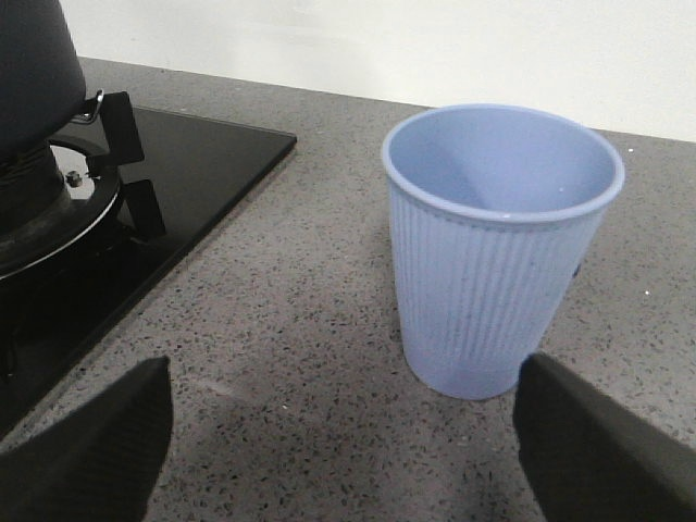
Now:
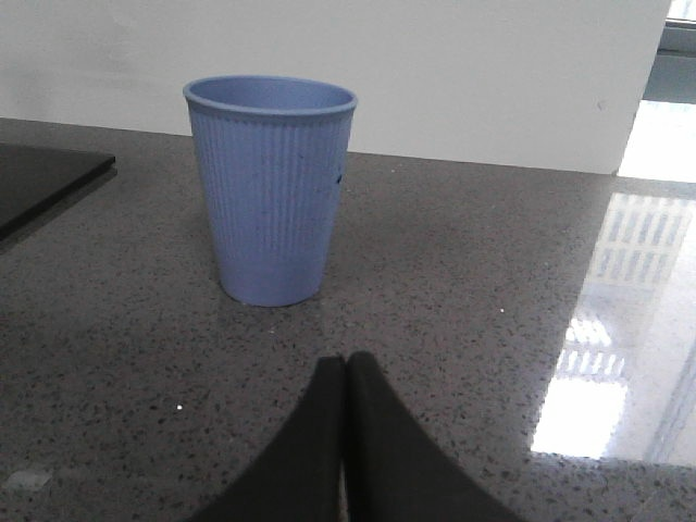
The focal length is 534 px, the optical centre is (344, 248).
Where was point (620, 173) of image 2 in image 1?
out of view
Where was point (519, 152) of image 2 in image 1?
out of view
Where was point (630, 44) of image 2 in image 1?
out of view
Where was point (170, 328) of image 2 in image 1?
[346, 419]
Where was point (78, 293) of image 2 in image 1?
[255, 345]
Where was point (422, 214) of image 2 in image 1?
[663, 245]
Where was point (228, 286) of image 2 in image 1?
[413, 365]
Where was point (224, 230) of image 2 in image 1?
[416, 317]
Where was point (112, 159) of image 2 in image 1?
[294, 141]
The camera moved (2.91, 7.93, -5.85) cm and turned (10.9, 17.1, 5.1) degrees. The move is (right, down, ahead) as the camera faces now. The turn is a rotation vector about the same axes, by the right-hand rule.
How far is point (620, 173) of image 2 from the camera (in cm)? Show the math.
Match in image 1: out of view, so can't triangulate
Estimated depth ≈ 55.0 cm
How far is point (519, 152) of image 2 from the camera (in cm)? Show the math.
Match in image 1: out of view, so can't triangulate
Estimated depth ≈ 55.0 cm
